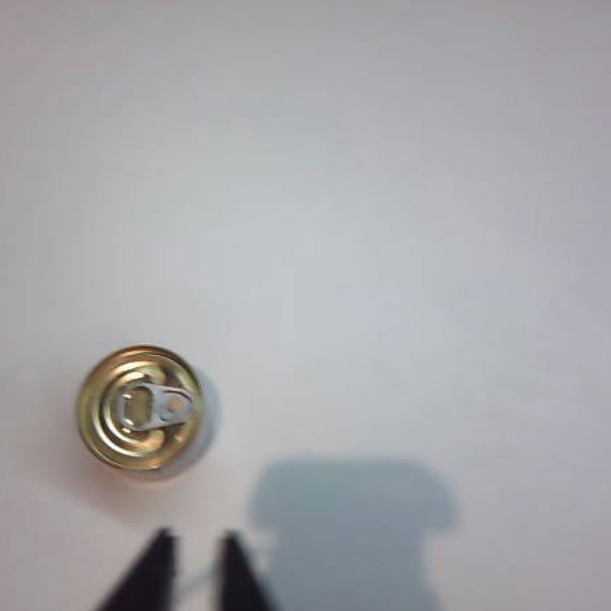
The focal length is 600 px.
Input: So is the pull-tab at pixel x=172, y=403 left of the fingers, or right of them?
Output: Left, no doubt.
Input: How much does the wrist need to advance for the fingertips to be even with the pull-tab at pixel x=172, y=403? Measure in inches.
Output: About 5.7 inches.
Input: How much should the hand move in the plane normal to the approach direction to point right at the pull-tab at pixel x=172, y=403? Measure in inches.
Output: The gripper should go 1.2 inches left and 3.5 inches down.
